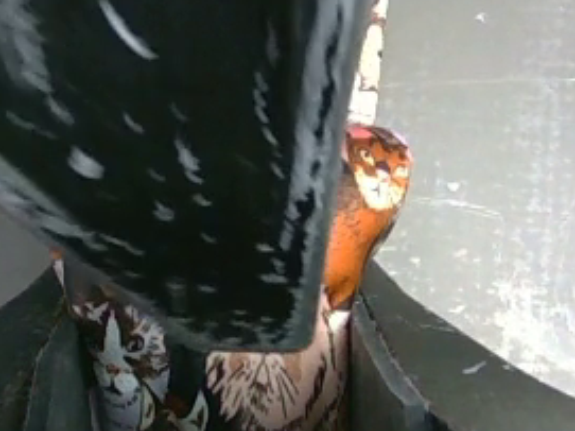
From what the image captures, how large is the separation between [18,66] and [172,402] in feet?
0.185

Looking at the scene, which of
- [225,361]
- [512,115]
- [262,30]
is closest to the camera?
[262,30]

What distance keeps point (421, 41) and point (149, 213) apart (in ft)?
0.327

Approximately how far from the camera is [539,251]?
156mm

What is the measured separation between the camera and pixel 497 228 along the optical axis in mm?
155

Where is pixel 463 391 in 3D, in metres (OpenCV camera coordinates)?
(0.016, 0.016, 0.081)

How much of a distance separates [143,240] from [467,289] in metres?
0.097

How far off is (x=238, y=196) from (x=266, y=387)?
4.3 cm

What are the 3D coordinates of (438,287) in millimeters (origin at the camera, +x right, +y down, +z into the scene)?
(27, 13, 155)

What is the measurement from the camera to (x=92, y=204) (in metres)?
0.067

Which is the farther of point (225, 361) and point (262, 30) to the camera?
point (225, 361)

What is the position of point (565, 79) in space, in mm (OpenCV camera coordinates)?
(51, -25, 156)

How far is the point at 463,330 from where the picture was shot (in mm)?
155

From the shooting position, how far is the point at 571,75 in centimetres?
15.6

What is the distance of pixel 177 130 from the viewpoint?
0.203 feet

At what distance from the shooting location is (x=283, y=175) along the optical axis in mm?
64

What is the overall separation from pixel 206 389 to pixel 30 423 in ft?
0.097

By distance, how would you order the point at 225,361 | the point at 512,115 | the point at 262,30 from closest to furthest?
the point at 262,30
the point at 225,361
the point at 512,115

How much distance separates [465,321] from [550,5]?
0.061 m

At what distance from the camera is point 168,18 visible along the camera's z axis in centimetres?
5.6

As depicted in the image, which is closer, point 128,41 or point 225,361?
point 128,41

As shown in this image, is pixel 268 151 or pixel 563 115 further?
pixel 563 115

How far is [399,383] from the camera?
0.082 m
